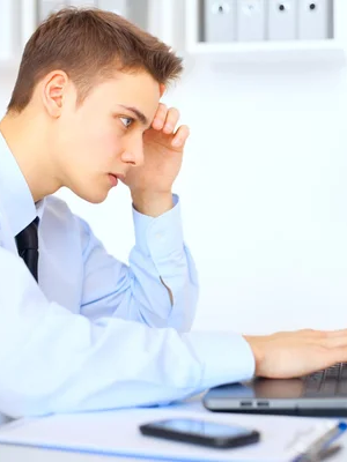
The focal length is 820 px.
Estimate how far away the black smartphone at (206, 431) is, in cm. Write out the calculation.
Opposite edges: (141, 424), (257, 442)
True size parallel to the image plane ≈ 12.5 cm
Apparent size = sqrt((257 - 141)^2 + (442 - 424)^2) = 117 px
Depth = focal length * true size / apparent size = 820 * 12.5 / 117 = 87.6 cm
